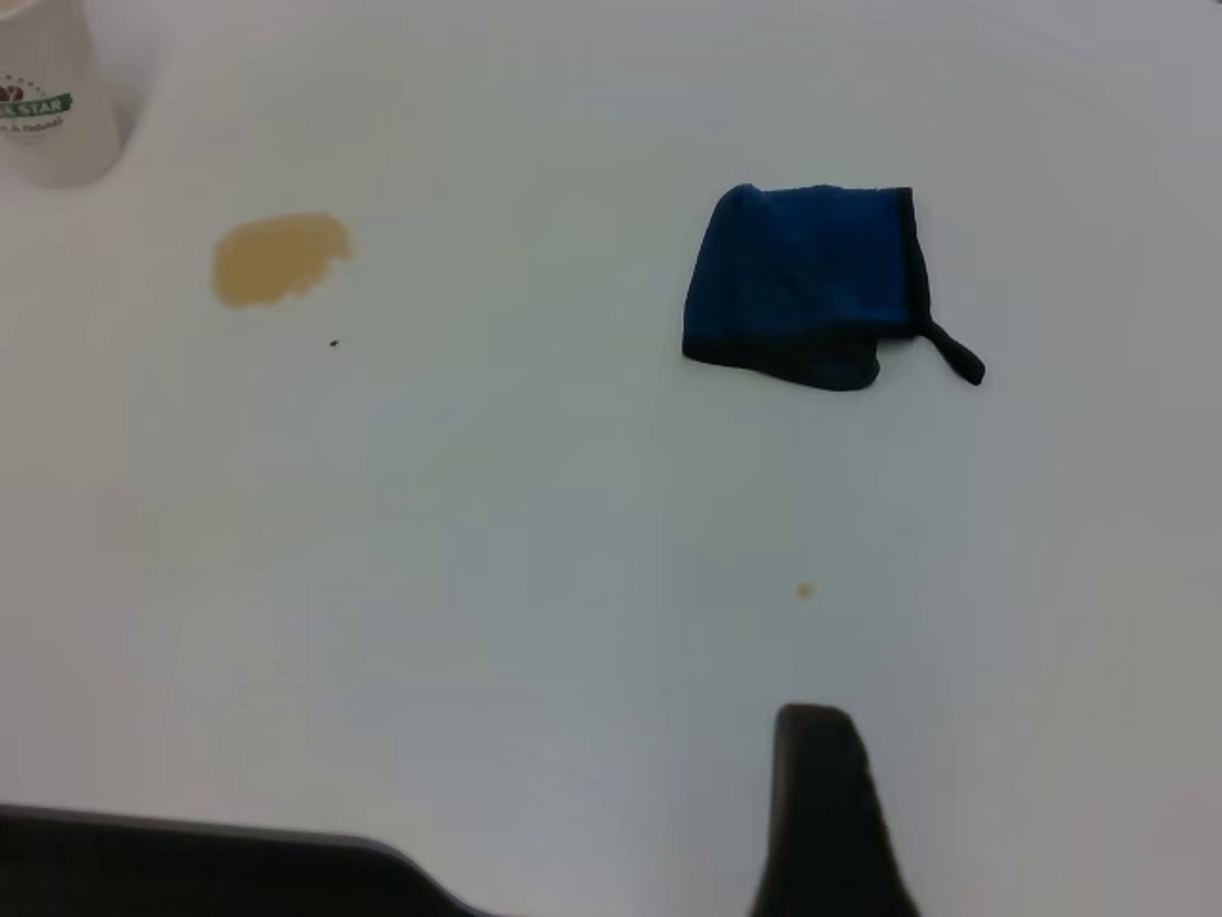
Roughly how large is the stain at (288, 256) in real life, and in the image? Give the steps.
Real size ≈ 7.2 cm
Edge pixels: (212, 273), (348, 243)
Apparent size = √((348 − 212)² + (273 − 243)²) = 139 px
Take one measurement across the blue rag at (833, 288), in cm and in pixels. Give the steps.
Real size ≈ 12.3 cm
Edge pixels: (690, 288), (928, 288)
Apparent size = 928 − 690 = 238 px
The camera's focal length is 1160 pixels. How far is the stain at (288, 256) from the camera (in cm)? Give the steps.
Distance from the camera = focal length × real size / apparent size = 1160 × 7.2 / 139 = 60.1 cm
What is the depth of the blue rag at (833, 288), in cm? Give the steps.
Distance from the camera = focal length × real size / apparent size = 1160 × 12.3 / 238 = 59.9 cm
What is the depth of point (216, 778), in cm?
47.0
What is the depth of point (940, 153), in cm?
66.7
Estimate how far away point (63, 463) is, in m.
0.552
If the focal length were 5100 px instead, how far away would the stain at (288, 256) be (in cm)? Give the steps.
Distance from the camera = focal length × real size / apparent size = 5100 × 7.2 / 139 = 264.2 cm
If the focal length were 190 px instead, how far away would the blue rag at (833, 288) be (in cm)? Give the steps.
Distance from the camera = focal length × real size / apparent size = 190 × 12.3 / 238 = 9.8 cm
